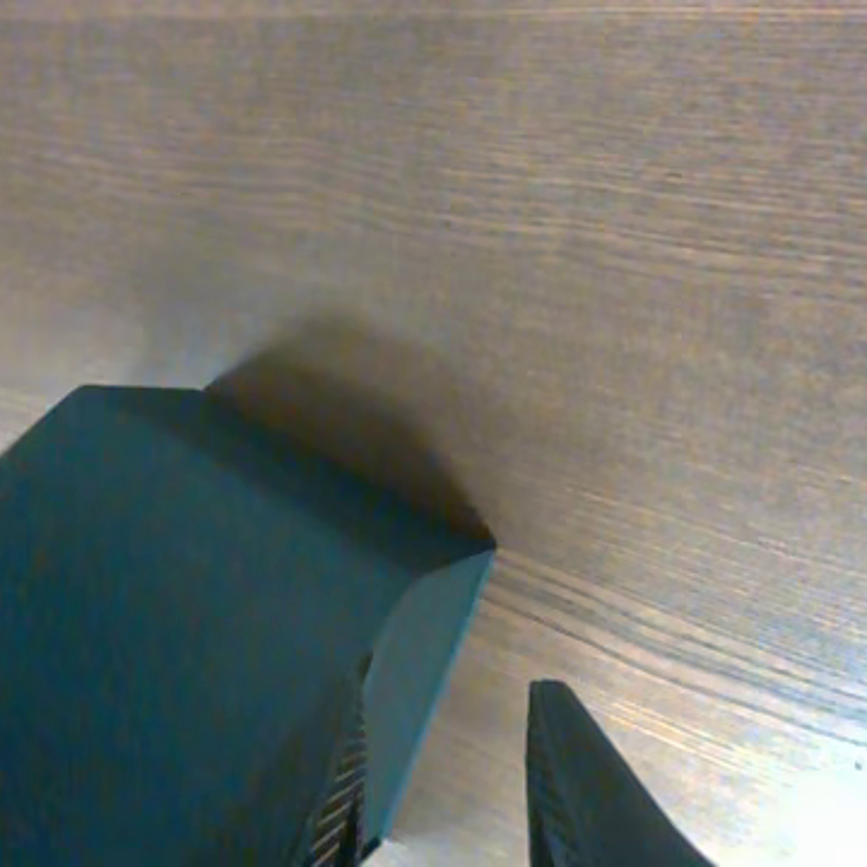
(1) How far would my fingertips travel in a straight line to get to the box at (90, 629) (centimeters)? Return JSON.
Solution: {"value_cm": 24.6}
